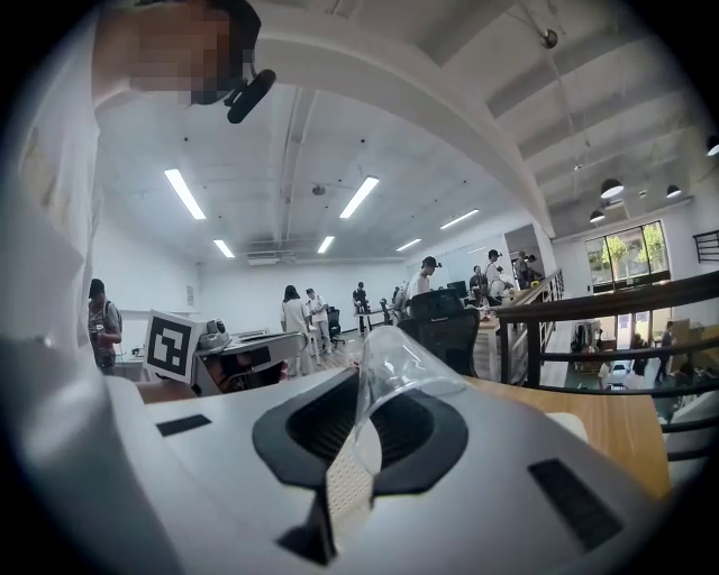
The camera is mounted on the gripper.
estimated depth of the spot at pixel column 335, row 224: 480.8 cm.
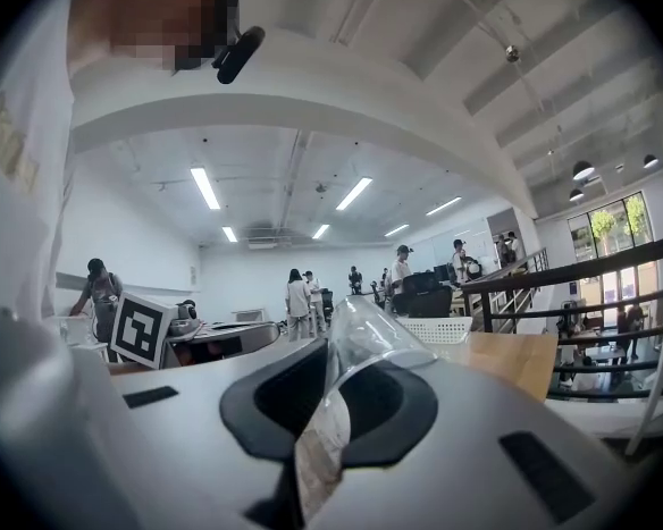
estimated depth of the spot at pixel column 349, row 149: 285.2 cm.
